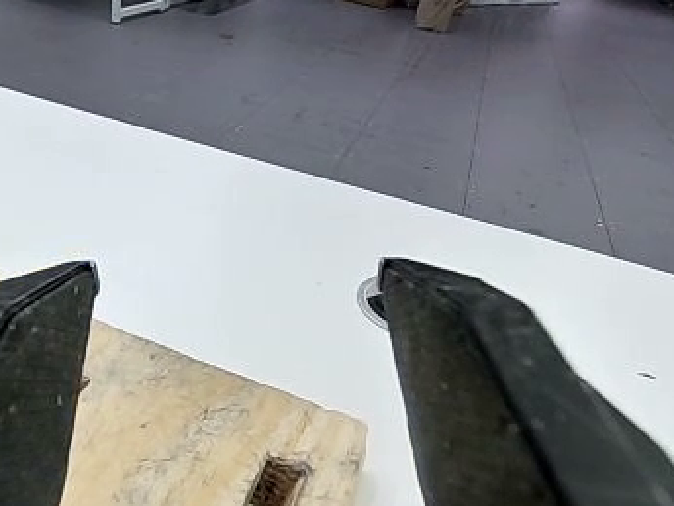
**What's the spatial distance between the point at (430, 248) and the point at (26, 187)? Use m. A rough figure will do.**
about 0.28 meters

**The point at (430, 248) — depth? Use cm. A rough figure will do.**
about 42 centimeters

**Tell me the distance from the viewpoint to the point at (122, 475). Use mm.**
about 191 millimeters

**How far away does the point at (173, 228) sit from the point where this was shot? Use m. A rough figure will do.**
about 0.37 meters

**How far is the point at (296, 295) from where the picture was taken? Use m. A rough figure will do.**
about 0.34 meters

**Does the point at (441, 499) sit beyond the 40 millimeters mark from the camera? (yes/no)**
yes

